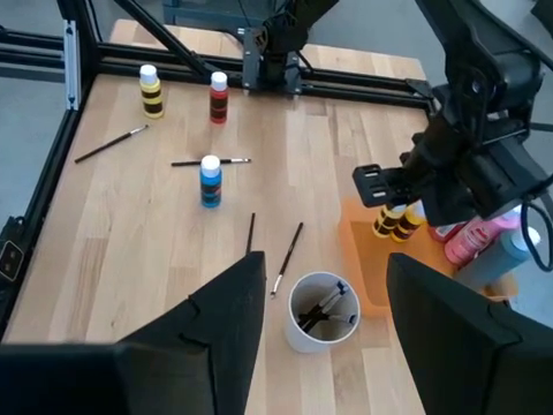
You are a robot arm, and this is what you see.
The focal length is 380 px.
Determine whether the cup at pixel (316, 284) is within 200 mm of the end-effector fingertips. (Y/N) N.
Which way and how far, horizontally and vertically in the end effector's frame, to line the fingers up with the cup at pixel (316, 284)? Right 15 mm and down 203 mm.
